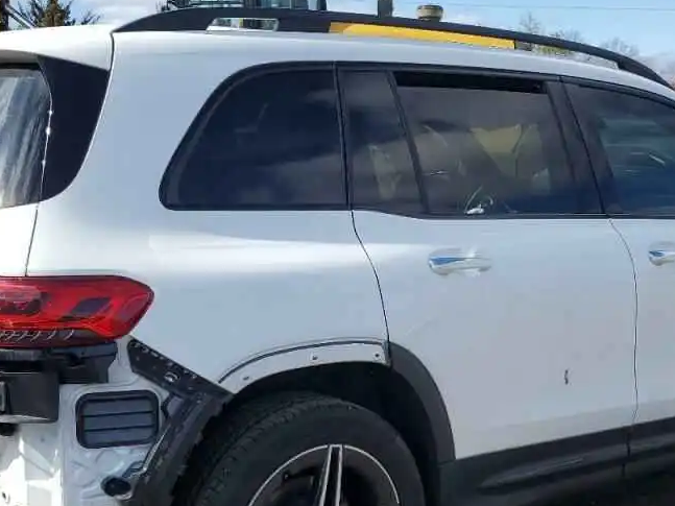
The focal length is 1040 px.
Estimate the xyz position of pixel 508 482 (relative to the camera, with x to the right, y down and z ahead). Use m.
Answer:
(0.59, 0.79, 3.53)

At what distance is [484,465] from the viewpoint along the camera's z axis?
3.45m

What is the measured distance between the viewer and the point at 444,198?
347 centimetres

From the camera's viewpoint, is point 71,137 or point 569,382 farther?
point 569,382

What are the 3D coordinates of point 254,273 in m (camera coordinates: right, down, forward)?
(-0.23, 0.06, 2.93)

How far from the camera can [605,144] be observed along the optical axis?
13.2 ft

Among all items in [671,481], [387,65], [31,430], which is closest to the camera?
[31,430]

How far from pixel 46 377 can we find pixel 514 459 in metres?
1.66

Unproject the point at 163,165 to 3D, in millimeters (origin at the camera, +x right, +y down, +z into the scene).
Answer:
(-485, -242, 2949)

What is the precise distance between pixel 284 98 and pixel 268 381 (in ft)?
2.87

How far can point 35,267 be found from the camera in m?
2.65

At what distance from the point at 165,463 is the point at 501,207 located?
60.6 inches

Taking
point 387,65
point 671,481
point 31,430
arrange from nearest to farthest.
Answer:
1. point 31,430
2. point 387,65
3. point 671,481

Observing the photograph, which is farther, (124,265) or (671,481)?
(671,481)

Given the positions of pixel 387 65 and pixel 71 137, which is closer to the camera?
pixel 71 137

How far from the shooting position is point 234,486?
2.84m

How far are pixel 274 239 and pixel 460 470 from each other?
1019mm

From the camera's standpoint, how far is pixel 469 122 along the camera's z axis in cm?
365

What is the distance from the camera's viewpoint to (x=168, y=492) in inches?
107

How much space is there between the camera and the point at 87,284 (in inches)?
105

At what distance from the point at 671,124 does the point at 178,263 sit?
7.91 ft

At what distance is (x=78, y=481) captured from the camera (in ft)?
8.77

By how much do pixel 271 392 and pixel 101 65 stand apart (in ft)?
3.40
